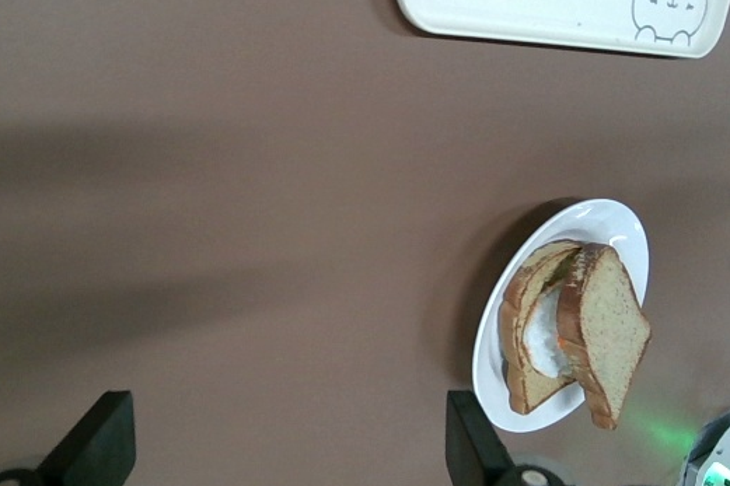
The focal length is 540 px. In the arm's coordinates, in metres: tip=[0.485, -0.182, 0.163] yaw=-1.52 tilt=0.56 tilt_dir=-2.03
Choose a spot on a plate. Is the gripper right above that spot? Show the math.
Plate: pixel (614, 226)
Going straight down, the gripper lands at: (162, 224)
Error right in the picture: about 0.385 m
Error up in the picture: about -0.078 m
Picture right, in the arm's axes = (cos(yaw), sin(yaw)) = (cos(-1.52), sin(-1.52)) = (0.051, -0.999)
Picture up, in the arm's axes = (-sin(yaw), cos(yaw)) = (0.999, 0.051)
Move = error right * picture right + error up * picture up = 0.385 * (0.051, -0.999) + (-0.078) * (0.999, 0.051) = (-0.058, -0.389) m
Goal = tip + move = (0.485, -0.182) + (-0.058, -0.389) = (0.427, -0.571) m
Length of the move = sqrt((-0.058)^2 + (-0.389)^2) = 0.393 m
Lined up (within 0.02 m)? 0.393 >= 0.02, so no
